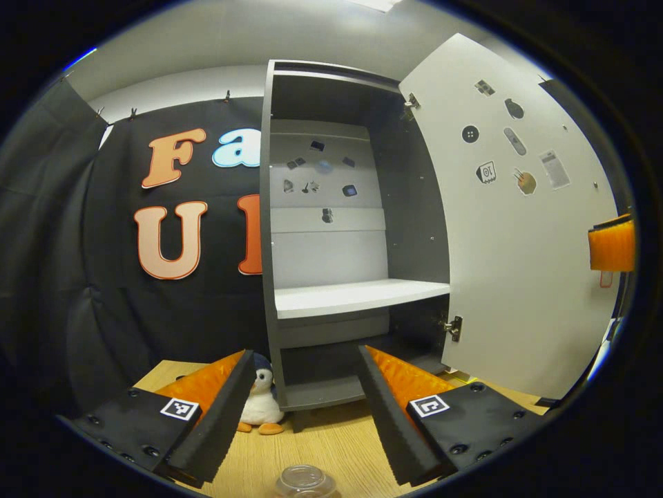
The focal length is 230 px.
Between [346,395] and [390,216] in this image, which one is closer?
[346,395]

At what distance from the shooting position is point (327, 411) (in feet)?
1.306

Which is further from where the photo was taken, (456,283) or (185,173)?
(185,173)

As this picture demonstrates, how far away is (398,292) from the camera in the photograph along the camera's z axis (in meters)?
0.385

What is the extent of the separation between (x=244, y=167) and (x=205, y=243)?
0.358m

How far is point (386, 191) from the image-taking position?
65.2 cm

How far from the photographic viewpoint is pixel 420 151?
1.504 feet

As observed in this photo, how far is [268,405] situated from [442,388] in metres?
0.417

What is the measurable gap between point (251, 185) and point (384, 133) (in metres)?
0.514

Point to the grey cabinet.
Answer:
(345,297)

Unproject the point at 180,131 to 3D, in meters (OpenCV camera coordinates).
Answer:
(-0.653, -0.613, 0.687)

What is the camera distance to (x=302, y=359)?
49.5 cm

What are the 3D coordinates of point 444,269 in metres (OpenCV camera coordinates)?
(0.243, 0.048, 0.427)

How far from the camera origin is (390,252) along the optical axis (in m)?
0.655

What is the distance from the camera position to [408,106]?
0.441 m

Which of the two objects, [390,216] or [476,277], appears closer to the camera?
[476,277]

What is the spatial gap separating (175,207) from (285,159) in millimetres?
464

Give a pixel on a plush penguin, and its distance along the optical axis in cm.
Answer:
(261, 407), 32.4 cm

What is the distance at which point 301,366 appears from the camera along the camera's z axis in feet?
1.481

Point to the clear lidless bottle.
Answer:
(304, 479)

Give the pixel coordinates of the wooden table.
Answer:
(345, 443)
